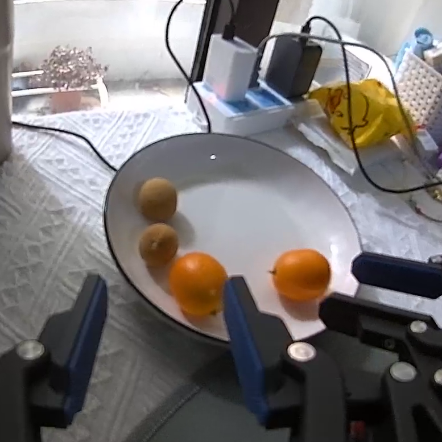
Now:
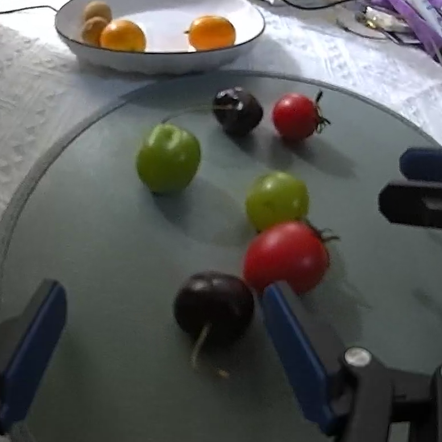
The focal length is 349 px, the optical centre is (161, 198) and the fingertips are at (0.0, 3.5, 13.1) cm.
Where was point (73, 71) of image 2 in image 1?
[127, 306]
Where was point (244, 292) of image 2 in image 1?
out of view
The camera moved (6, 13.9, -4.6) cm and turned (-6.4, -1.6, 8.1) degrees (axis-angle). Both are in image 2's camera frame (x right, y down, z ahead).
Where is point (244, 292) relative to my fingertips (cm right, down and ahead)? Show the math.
In image 1: out of view, so can't triangulate
Estimated depth ≈ 11.7 cm
Right of the camera ≈ 2.9 cm
Down from the camera ≈ 3.3 cm
Offset = (right, down, depth) - fingertips = (2.9, 3.3, 11.7) - (0.0, 3.5, 13.1) = (2.9, -0.2, -1.4) cm
Would closing now pinch that exact spot? maybe
